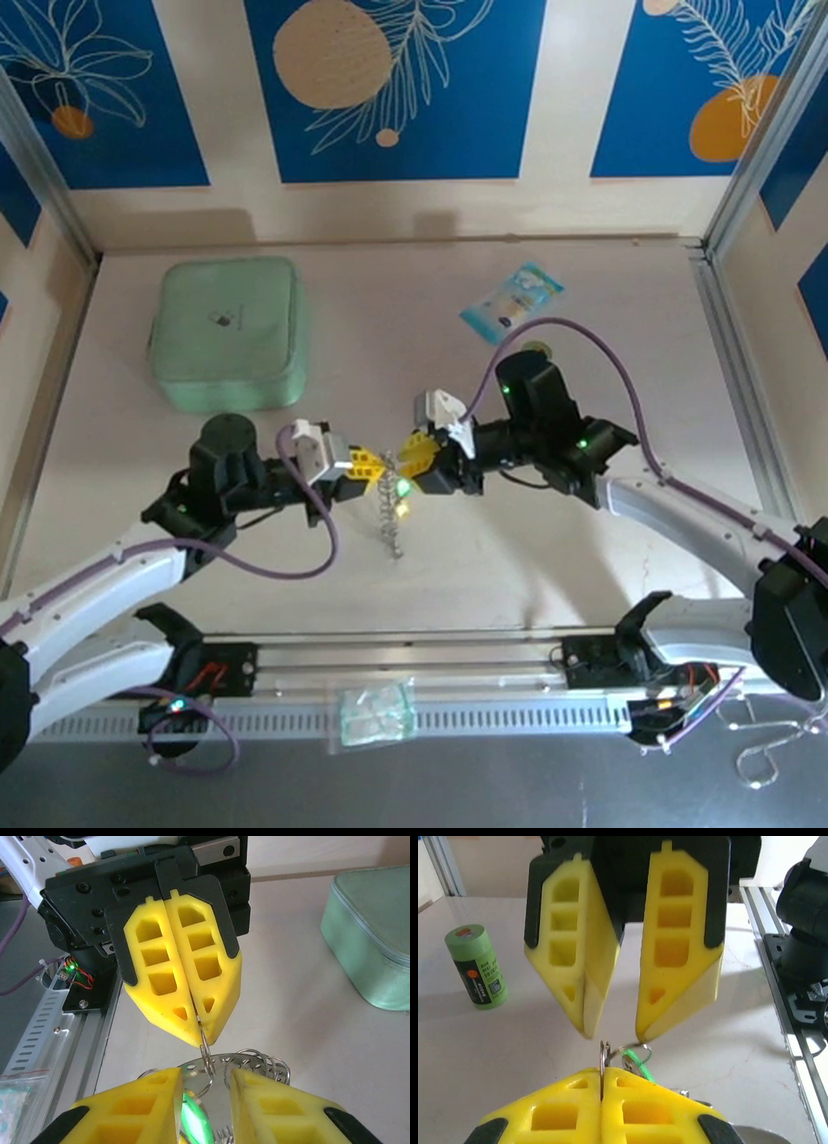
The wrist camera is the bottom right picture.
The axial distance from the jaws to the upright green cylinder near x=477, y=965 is 27.2 centimeters.
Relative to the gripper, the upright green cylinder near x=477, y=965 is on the left.
